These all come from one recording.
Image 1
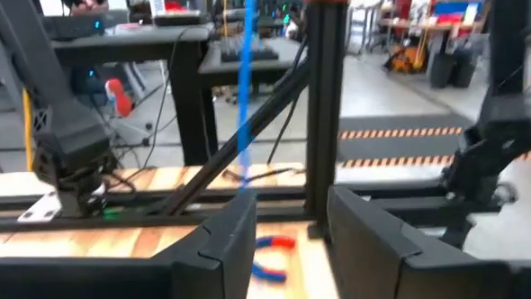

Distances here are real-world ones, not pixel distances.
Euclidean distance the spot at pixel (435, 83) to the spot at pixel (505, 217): 2.5 metres
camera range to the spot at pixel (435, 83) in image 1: 3.6 metres
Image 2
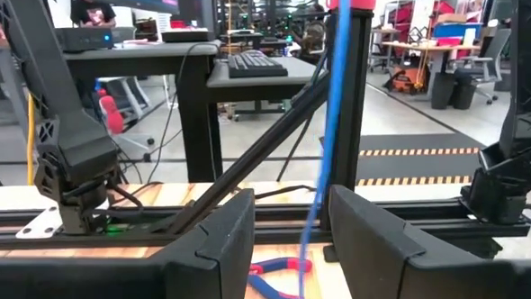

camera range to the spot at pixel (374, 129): 3.0 metres
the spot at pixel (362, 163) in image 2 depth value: 2.2 metres
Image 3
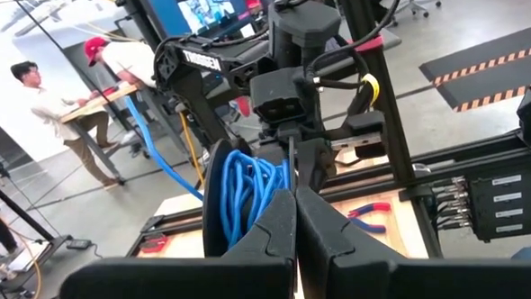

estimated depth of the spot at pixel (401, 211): 0.5 metres
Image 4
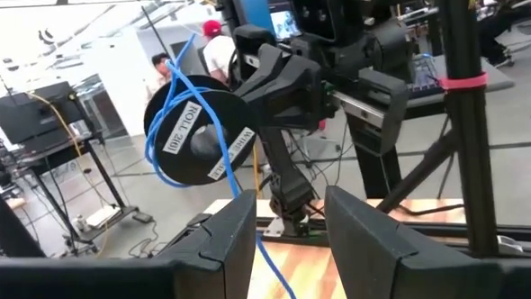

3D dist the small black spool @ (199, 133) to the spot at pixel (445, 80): 0.4 metres
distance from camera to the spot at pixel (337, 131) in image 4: 3.1 metres
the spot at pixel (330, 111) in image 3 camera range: 2.6 metres
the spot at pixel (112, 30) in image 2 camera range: 0.7 metres
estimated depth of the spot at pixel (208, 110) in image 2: 0.8 metres
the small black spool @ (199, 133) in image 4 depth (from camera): 0.2 metres
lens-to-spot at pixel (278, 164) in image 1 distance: 0.6 metres
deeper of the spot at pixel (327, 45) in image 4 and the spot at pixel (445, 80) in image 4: the spot at pixel (445, 80) in image 4
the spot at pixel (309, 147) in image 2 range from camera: 2.6 metres
